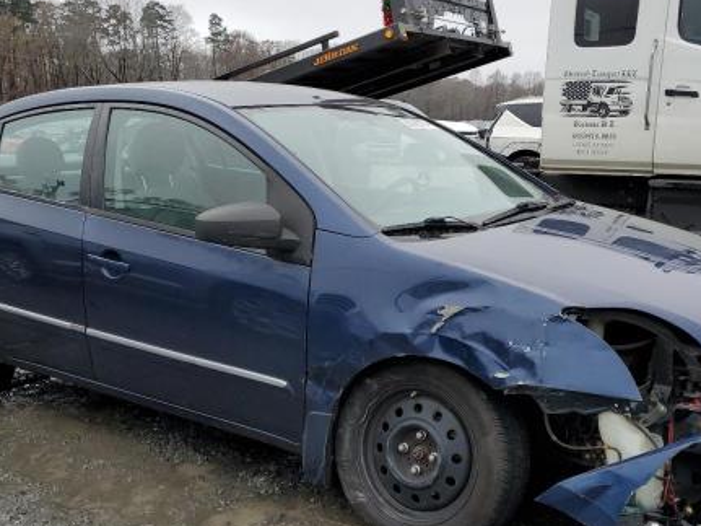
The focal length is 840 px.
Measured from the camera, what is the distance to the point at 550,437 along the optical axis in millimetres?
2809

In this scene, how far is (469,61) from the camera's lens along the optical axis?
8142mm

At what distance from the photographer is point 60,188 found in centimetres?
388

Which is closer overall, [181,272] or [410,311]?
[410,311]

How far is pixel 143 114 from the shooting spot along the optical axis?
372cm

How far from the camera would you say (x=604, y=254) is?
2988 millimetres

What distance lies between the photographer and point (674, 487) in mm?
2604

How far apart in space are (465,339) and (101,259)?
1707 millimetres

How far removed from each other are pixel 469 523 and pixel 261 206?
4.39ft

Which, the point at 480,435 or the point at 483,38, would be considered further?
the point at 483,38

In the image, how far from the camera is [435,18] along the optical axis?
7255mm

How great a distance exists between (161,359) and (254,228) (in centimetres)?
80

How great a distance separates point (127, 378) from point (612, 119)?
16.6 feet

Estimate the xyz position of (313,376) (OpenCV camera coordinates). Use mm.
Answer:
(-136, 414, 3038)

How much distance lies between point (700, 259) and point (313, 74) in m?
5.03

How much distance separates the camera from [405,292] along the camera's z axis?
2.85 metres

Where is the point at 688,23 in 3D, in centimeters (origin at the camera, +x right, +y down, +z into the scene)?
(269, -189, 681)

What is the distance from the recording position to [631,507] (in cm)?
254

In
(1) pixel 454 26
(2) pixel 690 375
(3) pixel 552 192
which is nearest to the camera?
(2) pixel 690 375

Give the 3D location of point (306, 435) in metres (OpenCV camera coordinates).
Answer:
(-0.16, 0.64, 3.10)

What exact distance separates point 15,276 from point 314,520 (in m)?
1.88

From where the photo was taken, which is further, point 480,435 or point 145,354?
point 145,354

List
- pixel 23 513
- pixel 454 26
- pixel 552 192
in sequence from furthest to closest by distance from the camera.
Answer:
pixel 454 26, pixel 552 192, pixel 23 513
